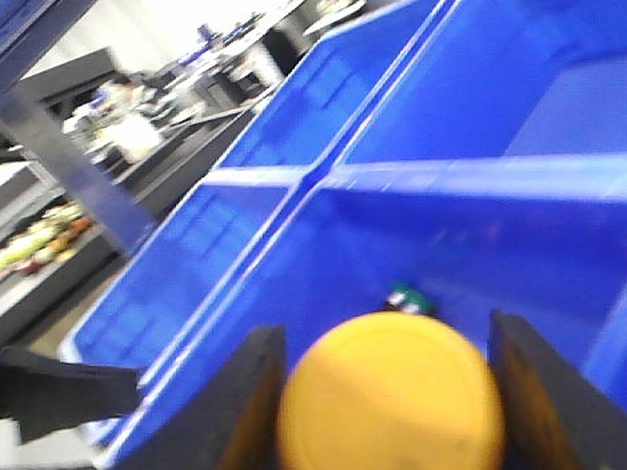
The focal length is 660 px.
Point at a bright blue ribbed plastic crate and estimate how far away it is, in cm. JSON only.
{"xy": [344, 75], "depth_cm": 115.3}
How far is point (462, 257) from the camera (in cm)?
57.6
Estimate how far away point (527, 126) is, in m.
0.77
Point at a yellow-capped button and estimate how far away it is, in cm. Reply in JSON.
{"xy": [392, 415], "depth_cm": 10.0}
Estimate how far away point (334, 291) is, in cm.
66.0
